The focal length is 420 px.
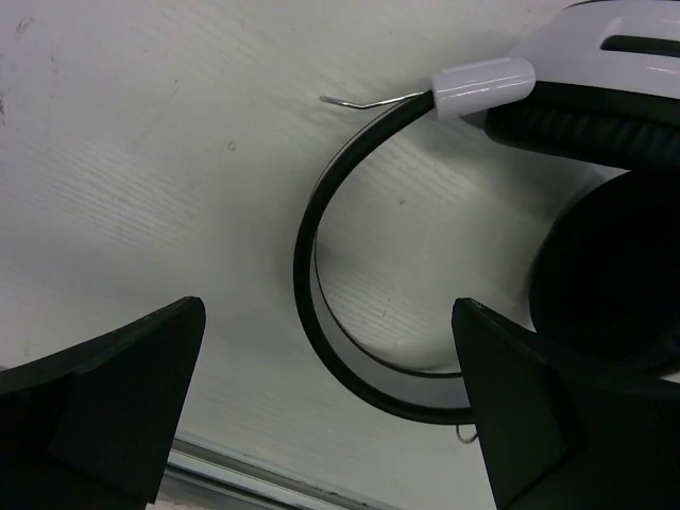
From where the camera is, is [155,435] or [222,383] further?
[222,383]

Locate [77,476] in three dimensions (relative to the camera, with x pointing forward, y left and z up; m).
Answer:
(0.080, 0.052, -0.042)

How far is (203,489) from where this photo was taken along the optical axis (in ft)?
0.772

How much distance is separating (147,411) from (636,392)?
0.109m

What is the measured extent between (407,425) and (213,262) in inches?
5.83

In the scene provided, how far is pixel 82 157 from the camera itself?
187 millimetres

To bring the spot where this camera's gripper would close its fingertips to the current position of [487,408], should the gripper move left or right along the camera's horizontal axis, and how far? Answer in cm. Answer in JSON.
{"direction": "right", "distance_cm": 4.6}

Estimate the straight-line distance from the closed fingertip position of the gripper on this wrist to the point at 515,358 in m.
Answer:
0.071

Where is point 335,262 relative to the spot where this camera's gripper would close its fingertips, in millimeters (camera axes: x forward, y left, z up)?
(68, -2, 15)

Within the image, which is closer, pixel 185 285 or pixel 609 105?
pixel 609 105

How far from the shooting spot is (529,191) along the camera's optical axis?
0.737 feet

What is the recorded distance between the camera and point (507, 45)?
20.5 cm

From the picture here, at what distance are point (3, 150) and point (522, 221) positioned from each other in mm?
255

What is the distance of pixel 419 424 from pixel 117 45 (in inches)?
9.88

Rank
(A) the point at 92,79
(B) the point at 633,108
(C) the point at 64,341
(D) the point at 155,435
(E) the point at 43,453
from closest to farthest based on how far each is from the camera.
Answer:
(E) the point at 43,453 → (D) the point at 155,435 → (B) the point at 633,108 → (A) the point at 92,79 → (C) the point at 64,341

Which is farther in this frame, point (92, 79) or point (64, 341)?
point (64, 341)

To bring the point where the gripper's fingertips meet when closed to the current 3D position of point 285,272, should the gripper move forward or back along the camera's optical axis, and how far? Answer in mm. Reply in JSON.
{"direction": "forward", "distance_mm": 65}

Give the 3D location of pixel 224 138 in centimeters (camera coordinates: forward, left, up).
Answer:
(19.5, 5.6, 5.7)

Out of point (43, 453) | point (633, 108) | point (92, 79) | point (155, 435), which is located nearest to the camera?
point (43, 453)

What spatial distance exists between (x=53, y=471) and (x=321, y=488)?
20.4cm

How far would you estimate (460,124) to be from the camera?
21.1 centimetres

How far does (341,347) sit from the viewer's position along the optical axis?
8.23 inches

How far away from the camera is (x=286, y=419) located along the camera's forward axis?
235 mm

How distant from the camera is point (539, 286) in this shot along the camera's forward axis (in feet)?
0.715

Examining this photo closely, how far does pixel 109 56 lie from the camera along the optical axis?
0.589 feet

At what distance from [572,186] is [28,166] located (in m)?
0.272

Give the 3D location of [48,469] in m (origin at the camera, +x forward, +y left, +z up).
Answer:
(0.073, 0.052, -0.037)
